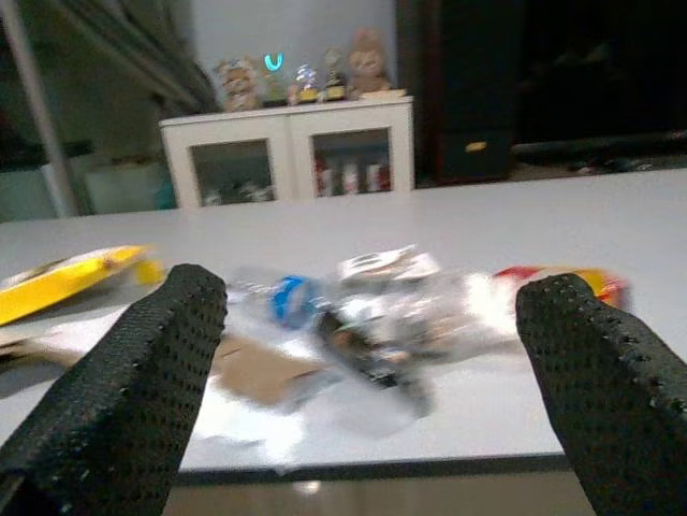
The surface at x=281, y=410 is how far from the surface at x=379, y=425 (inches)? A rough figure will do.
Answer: 3
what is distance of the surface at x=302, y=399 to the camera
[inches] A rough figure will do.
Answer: 13
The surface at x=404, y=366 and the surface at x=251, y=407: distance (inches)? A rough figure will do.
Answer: 5
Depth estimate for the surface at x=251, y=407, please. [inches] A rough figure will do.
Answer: 13
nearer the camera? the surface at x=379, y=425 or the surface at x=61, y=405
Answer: surface at x=61, y=405
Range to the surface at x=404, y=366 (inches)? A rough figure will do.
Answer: 13
